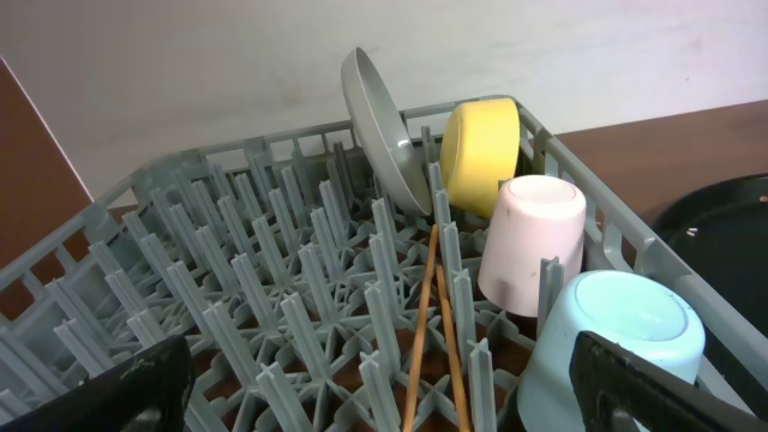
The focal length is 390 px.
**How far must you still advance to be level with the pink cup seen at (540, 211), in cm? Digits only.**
15.6

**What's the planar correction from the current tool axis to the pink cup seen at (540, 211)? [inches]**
right 4.0 / down 1.4

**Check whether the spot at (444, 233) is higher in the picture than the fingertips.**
yes

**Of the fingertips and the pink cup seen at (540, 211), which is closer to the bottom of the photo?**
the fingertips

